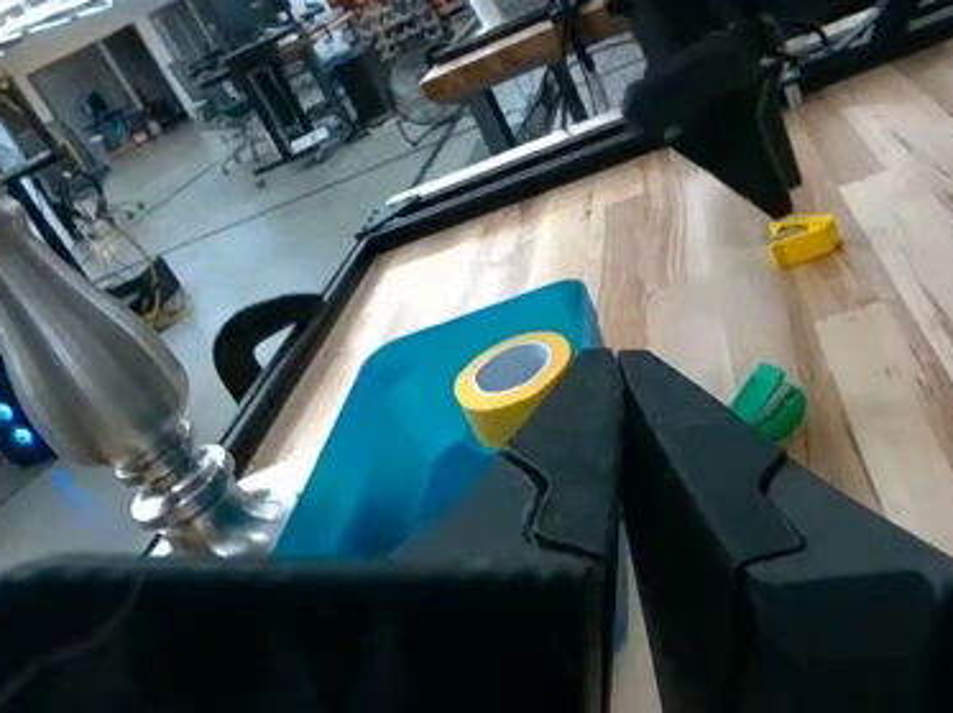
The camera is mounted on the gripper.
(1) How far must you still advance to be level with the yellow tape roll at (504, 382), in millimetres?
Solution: 265 mm
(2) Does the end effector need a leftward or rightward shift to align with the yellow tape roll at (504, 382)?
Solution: left
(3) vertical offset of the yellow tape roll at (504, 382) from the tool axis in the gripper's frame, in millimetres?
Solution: 139 mm down
